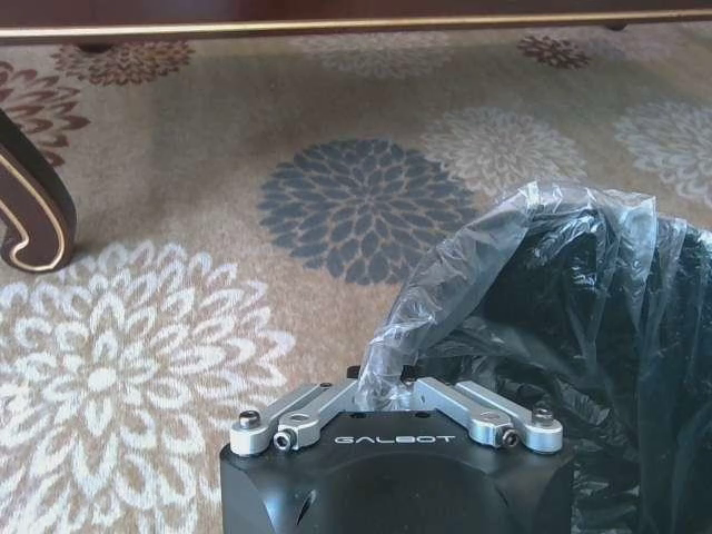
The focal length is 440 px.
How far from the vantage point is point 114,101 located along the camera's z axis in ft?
2.956

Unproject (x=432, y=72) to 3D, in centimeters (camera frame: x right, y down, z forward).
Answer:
(18.7, -50.5, 109.9)

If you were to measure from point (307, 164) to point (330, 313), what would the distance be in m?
0.337

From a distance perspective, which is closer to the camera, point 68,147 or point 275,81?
point 68,147

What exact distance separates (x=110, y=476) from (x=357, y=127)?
73.5cm

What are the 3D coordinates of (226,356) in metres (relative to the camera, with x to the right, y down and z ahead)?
(-0.166, 0.105, 0.551)

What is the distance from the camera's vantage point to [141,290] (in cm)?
60.5

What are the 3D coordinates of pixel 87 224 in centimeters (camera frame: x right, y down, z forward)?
(-42.0, -7.6, 67.6)

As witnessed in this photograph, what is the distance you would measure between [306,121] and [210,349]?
1.796 ft

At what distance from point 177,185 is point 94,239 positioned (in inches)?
6.42

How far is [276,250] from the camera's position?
0.672m

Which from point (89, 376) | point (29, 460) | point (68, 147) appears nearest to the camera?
point (29, 460)

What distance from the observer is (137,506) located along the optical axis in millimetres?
436

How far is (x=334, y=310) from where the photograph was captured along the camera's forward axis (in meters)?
0.609

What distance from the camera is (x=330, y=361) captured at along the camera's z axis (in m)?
0.560

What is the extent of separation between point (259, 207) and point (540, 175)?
1.778ft

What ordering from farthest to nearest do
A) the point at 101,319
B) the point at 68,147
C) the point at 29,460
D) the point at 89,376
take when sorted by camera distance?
the point at 68,147 → the point at 101,319 → the point at 89,376 → the point at 29,460

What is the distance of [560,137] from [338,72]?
0.534 m

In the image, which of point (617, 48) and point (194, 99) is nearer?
point (194, 99)

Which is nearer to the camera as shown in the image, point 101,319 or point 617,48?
point 101,319

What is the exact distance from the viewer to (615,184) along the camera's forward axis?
2.811ft

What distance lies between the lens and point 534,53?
4.016 feet

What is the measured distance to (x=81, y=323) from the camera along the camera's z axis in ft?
1.853
